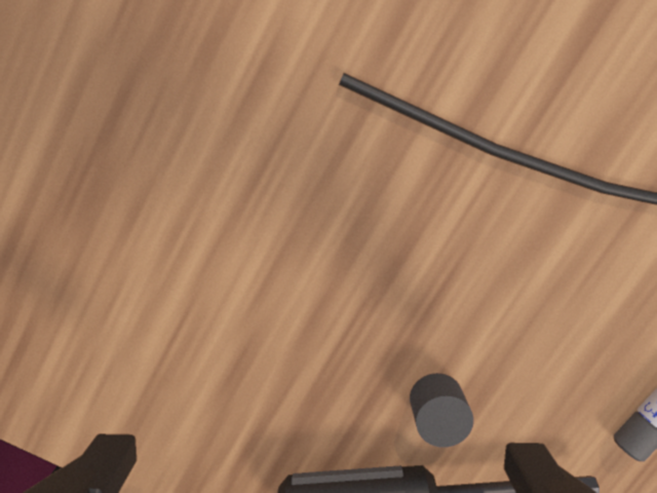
From the camera, how far is the cap at <440, 410> in centimeters? Reply in plain English. -> The camera is 15.9 cm from the cap at <440, 410>.
is the surface at <164, 41> behind the surface at <240, 373> depth-wise
(yes/no) -> no
depth from camera for the surface at <512, 226>
Answer in centimeters. Reply in plain English. -> I'd say 15.9 cm.
Say the depth of the surface at <475, 465>. Answer in centimeters. Reply in plain English. -> 18.0 cm or so.
Range to the surface at <573, 302> in centimeters? Reply in plain English. -> That's 16.5 cm.
depth of the surface at <66, 379>
Answer in centimeters. Reply in plain English. -> The camera is 17.3 cm from the surface at <66, 379>.
Estimate the distance that separates the surface at <240, 373> and the cap at <440, 410>. Answer in centimeters. Reply in plain English. -> Straight line: 6.3 cm.
